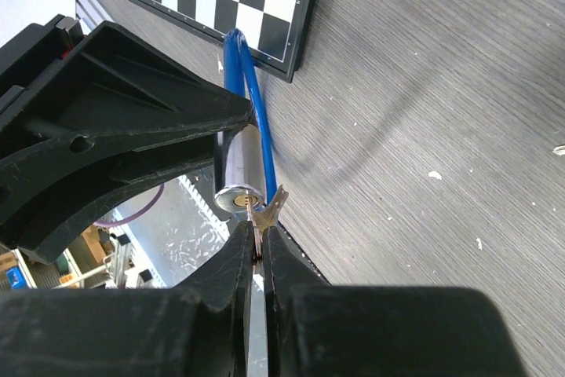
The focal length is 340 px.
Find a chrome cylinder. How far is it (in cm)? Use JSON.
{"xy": [239, 161], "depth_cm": 16.1}
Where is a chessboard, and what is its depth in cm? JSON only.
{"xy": [271, 21], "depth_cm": 31.8}
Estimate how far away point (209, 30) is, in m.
0.383
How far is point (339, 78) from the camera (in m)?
0.312
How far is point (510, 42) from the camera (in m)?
0.217
